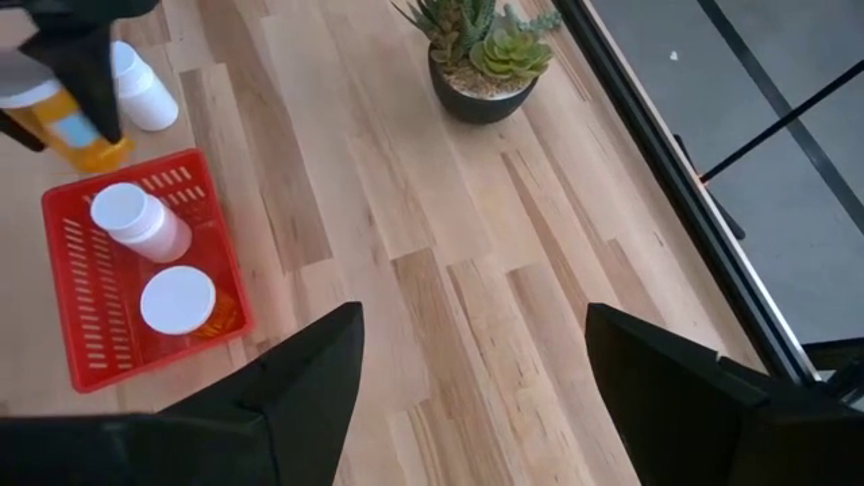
Swinging the camera to the right, is the basket near (x=115, y=348) lost from view later or earlier than the middle of the current shot? Earlier
If something struck the white cap near (x=178, y=297) on its right as seen in the photo, would the white cap near (x=178, y=297) move toward the middle or the edge of the frame? The edge
If a marble started at the basket near (x=115, y=348) and rolled straight toward the right edge of the photo, would it cross the photo's centre line? Yes
